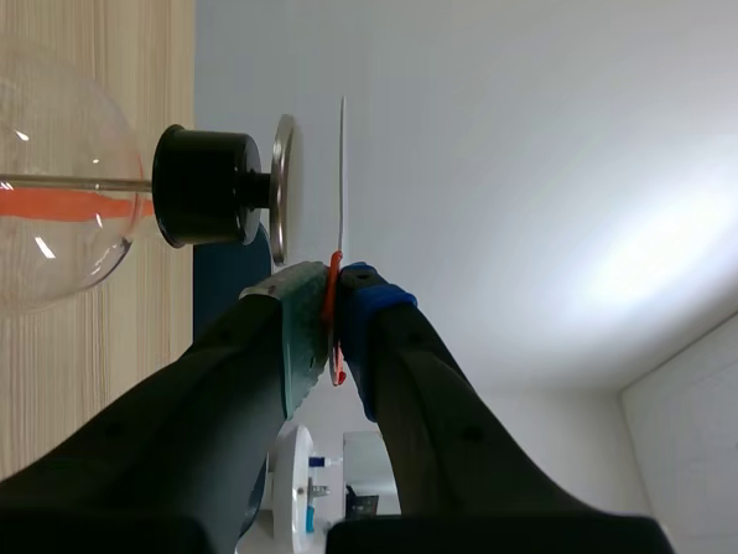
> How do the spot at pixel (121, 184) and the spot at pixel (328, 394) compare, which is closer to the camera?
the spot at pixel (121, 184)
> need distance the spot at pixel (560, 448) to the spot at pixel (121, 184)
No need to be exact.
2836 mm
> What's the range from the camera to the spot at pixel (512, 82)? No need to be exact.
1028 mm
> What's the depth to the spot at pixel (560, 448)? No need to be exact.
2576 mm
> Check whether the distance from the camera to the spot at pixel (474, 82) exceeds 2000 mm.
no
